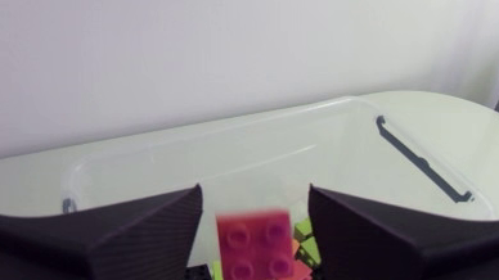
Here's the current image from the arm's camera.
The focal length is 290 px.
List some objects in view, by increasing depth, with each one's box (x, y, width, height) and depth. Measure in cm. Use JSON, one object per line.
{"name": "green toy brick", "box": [297, 236, 25, 32], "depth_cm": 28.5}
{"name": "green toy brick", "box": [295, 217, 18, 26], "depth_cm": 31.2}

